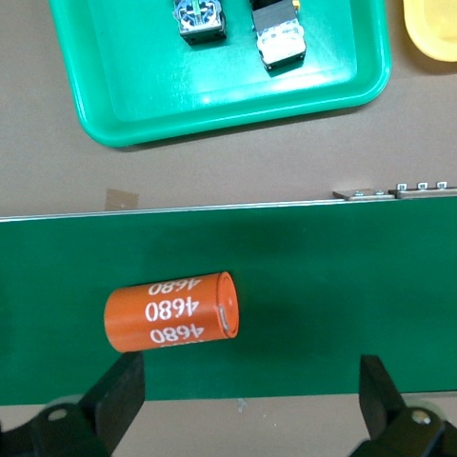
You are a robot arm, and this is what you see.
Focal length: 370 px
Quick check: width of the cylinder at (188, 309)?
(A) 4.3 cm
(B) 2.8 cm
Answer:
A
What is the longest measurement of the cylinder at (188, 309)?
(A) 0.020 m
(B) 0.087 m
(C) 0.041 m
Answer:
B
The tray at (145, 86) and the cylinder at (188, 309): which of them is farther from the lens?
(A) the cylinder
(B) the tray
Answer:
B
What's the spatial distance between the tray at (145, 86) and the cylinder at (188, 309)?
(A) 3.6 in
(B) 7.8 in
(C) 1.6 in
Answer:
B
